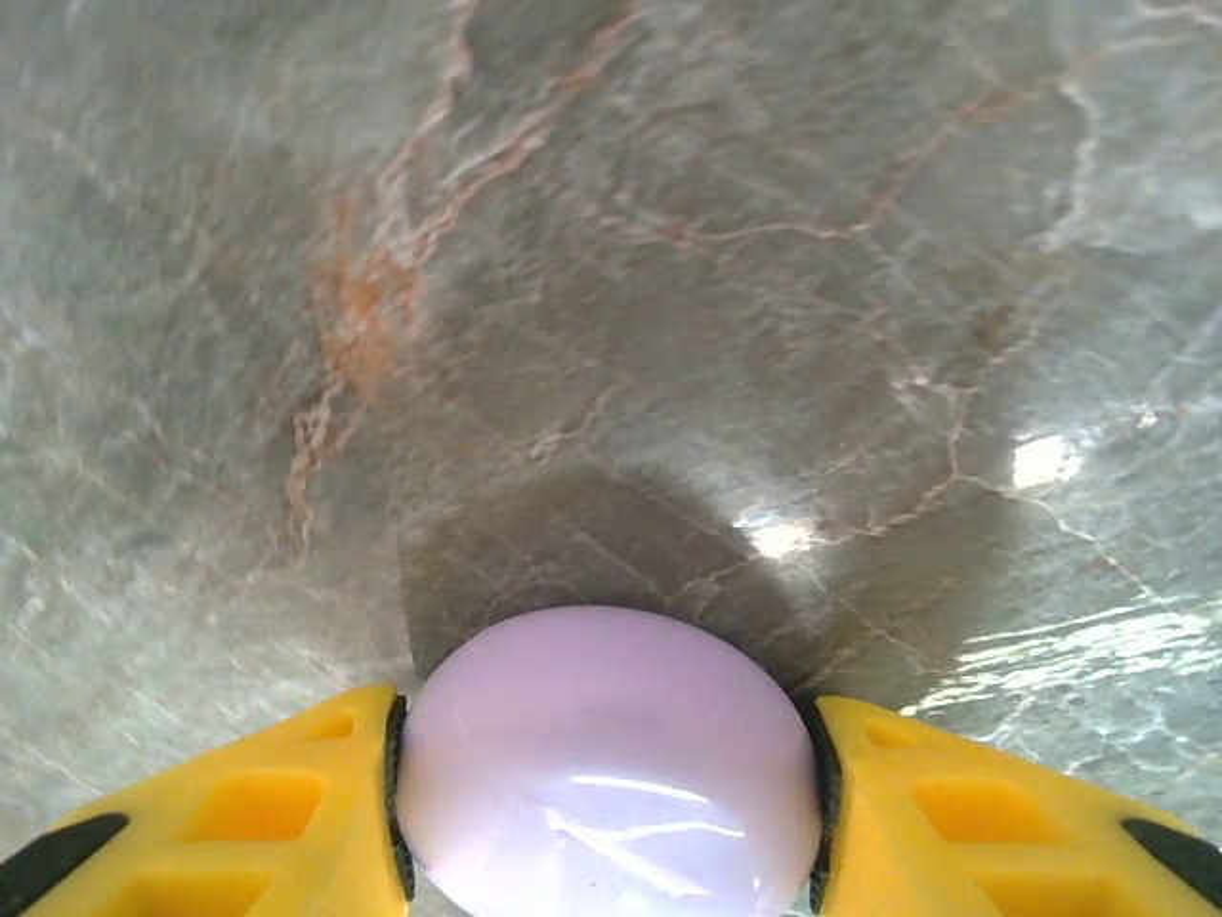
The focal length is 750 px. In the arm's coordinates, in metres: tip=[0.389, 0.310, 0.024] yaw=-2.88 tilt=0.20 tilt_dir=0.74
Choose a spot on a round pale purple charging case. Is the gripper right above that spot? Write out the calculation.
Round pale purple charging case: pixel (604, 763)
Where the gripper would land: (621, 733)
Error right in the image ≈ 0.000 m
Error up in the image ≈ 0.009 m, ignoring height (the point only appears below the landing spot because of the viewpoint)
Image right, in the arm's axes = (cos(yaw), sin(yaw)) = (cos(-2.88), sin(-2.88)) = (-0.966, -0.259)
Image up, in the arm's axes = (-sin(yaw), cos(yaw)) = (0.259, -0.966)
Move = error right * image right + error up * image up = 0.000 * (-0.966, -0.259) + 0.009 * (0.259, -0.966) = (0.002, -0.009) m
Goal = tip + move = (0.389, 0.310) + (0.002, -0.009) = (0.391, 0.301) m
Length of the move = sqrt(0.002^2 + (-0.009)^2) = 0.009 m
Lined up (within 0.02 m)? 0.009 < 0.02, so yes
